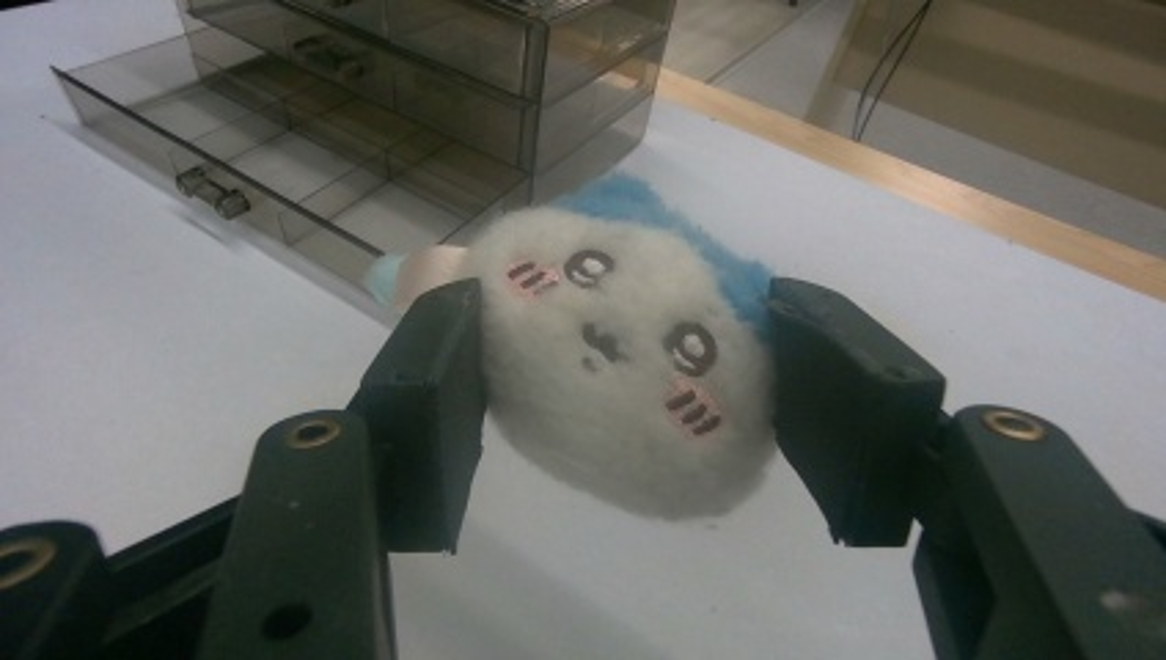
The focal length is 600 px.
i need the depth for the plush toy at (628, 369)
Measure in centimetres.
9 cm.
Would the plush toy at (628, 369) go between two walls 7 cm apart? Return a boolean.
True
